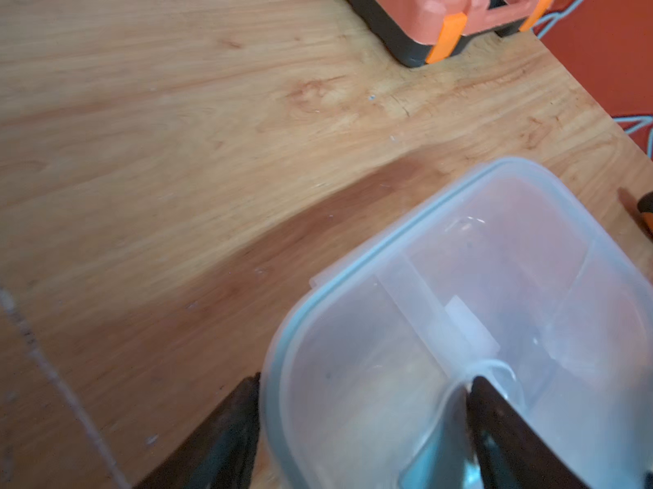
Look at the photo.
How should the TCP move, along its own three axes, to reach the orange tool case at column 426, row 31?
5.4 cm to the right, then 12.9 cm up, then 22.5 cm forward

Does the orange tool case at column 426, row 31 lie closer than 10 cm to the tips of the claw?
no

